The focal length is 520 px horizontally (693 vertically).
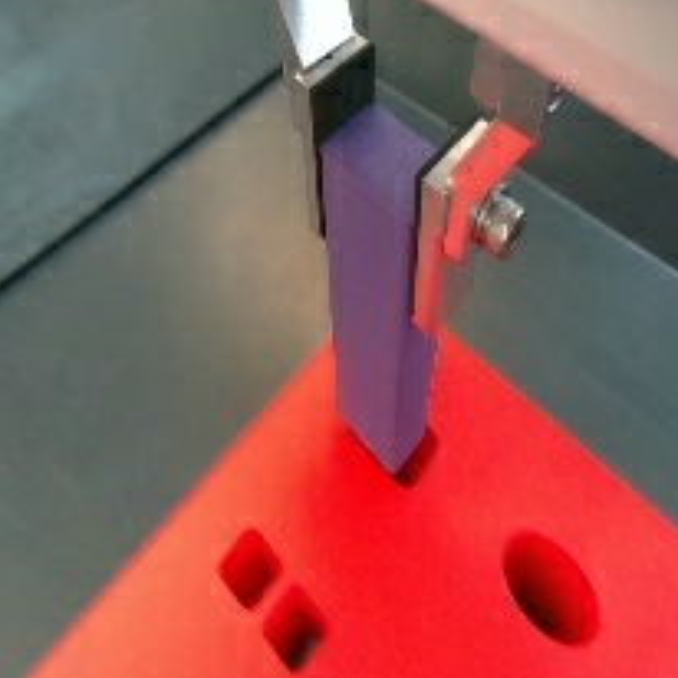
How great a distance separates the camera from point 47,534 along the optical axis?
0.829 ft

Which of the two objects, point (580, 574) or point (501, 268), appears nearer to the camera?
point (580, 574)

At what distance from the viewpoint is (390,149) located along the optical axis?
0.432ft

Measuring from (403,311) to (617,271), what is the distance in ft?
0.791

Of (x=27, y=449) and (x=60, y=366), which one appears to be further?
(x=60, y=366)

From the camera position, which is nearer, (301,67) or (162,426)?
(301,67)

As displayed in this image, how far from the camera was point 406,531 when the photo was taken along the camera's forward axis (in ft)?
0.641

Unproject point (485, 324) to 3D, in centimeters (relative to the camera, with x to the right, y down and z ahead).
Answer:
(8.8, -0.7, 30.4)

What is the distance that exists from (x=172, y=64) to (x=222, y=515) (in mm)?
288

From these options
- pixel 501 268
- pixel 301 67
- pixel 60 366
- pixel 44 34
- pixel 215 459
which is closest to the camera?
pixel 301 67

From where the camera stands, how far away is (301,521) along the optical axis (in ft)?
0.651

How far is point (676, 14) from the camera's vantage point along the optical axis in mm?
61

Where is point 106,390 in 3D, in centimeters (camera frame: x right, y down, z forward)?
(-13.0, 2.2, 29.1)

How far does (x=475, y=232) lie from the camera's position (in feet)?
0.370

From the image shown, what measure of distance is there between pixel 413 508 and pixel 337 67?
12.6 cm

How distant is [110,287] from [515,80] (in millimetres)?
290

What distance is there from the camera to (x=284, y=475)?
0.208 m

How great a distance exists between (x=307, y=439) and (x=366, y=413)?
3.8 cm

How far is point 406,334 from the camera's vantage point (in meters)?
0.149

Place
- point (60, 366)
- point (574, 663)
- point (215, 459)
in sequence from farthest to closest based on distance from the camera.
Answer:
1. point (60, 366)
2. point (215, 459)
3. point (574, 663)

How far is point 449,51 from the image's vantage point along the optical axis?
0.415 m

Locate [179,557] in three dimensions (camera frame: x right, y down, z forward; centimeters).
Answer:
(-6.0, 6.2, 19.4)

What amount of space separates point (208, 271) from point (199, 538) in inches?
6.46
